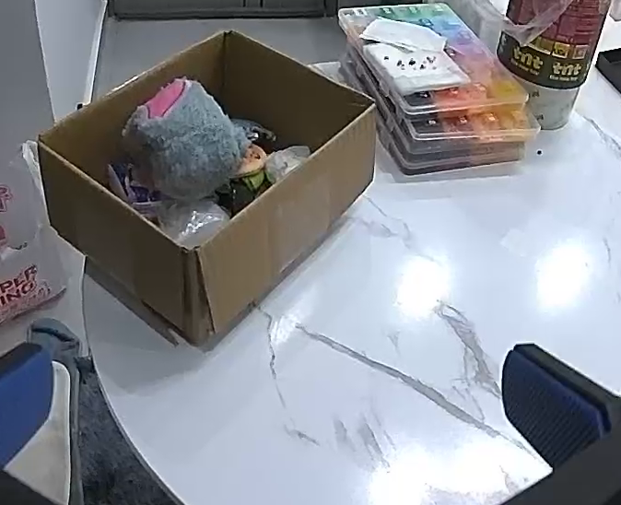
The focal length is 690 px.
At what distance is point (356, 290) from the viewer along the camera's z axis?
50.6cm

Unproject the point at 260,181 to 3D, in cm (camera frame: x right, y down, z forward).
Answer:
(-4.0, -5.6, 53.9)

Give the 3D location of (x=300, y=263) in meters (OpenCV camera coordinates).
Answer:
(-0.007, 0.008, 0.520)

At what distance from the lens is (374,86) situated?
636 millimetres

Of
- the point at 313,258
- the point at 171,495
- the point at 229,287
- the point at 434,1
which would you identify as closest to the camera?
the point at 171,495

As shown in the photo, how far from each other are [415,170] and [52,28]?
0.921 metres

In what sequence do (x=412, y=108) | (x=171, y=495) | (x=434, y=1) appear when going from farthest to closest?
(x=434, y=1)
(x=412, y=108)
(x=171, y=495)

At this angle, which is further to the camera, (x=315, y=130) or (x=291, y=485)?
(x=315, y=130)

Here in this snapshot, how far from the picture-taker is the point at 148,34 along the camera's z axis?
2006 mm

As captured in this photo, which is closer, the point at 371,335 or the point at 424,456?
the point at 424,456

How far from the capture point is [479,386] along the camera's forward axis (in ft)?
1.503

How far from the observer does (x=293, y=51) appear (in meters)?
2.019

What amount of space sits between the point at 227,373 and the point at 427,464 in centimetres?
14.4

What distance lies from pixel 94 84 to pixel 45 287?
2.308 feet

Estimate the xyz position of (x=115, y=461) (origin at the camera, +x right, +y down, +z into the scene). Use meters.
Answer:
(-0.326, 0.360, 1.098)

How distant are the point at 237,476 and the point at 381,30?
1.448ft

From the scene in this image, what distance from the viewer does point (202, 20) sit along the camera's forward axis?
2102 mm

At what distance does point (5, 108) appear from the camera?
1.198 meters

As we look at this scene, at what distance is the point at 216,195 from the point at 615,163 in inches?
16.15

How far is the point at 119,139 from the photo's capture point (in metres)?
0.507

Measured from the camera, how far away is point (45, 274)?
1232mm

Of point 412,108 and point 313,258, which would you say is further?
point 412,108

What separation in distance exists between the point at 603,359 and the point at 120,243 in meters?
0.356
